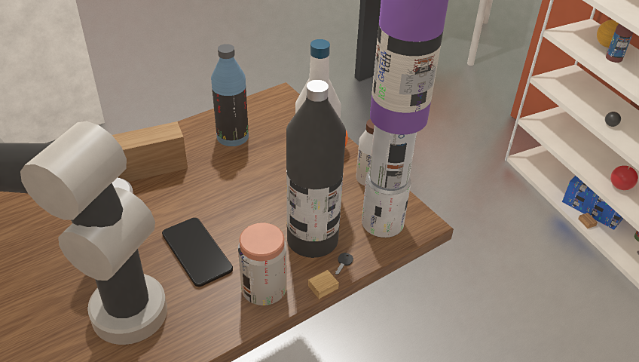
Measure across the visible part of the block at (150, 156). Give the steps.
Real span ≈ 8.9 cm
Edges: (144, 128), (154, 175)
Span in the image = sqrt((154 - 144)^2 + (175 - 128)^2) = 48 px
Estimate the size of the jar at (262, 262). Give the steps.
Real span ≈ 12.9 cm
Edges: (262, 223), (262, 305)
Span in the image = 305 - 223 = 82 px
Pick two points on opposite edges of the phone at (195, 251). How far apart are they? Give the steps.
Real span ≈ 6.7 cm
Edges: (180, 262), (213, 240)
Span in the image = sqrt((213 - 180)^2 + (262 - 240)^2) = 40 px
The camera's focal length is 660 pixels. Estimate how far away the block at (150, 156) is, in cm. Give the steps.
Distance = focal length * real span / span in the image = 660 * 8.9 / 48 = 122.4 cm
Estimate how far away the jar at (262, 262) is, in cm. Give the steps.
Distance = focal length * real span / span in the image = 660 * 12.9 / 82 = 103.8 cm
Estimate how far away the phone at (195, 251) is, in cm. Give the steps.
Distance = focal length * real span / span in the image = 660 * 6.7 / 40 = 110.5 cm
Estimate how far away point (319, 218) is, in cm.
103.4
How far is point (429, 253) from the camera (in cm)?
197.7
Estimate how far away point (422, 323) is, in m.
1.789
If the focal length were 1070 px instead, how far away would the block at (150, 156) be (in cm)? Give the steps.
Distance = focal length * real span / span in the image = 1070 * 8.9 / 48 = 198.4 cm
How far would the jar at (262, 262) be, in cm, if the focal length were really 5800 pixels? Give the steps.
Distance = focal length * real span / span in the image = 5800 * 12.9 / 82 = 912.4 cm
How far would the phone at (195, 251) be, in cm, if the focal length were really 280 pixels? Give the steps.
Distance = focal length * real span / span in the image = 280 * 6.7 / 40 = 46.9 cm
